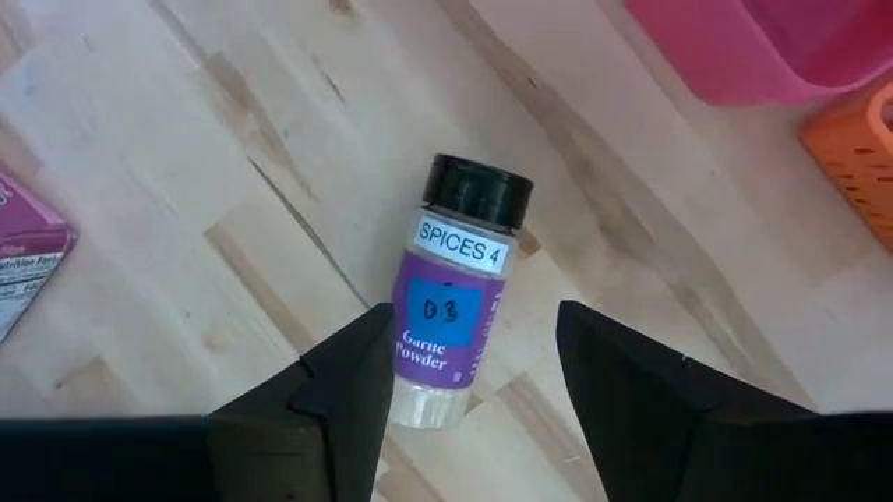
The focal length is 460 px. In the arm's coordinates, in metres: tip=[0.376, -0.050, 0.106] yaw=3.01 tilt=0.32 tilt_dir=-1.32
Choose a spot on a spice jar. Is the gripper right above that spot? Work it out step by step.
Spice jar: at (454, 285)
Going straight down, the gripper lands at: (493, 285)
Gap right in the picture ≈ -0.015 m
Gap up in the picture ≈ 0.001 m
Picture right, in the arm's axes = (cos(yaw), sin(yaw)) = (cos(3.01), sin(3.01)) = (-0.991, 0.131)
Picture up, in the arm's axes = (-sin(yaw), cos(yaw)) = (-0.131, -0.991)
Move = gap right × picture right + gap up × picture up = -0.015 × (-0.991, 0.131) + 0.001 × (-0.131, -0.991) = (0.015, -0.003) m
Target = tip + move = (0.376, -0.050) + (0.015, -0.003) = (0.391, -0.053) m
Length of the move = √(0.015² + (-0.003)²) = 0.015 m
Lined up (within 0.02 m)? 0.015 < 0.02, so yes
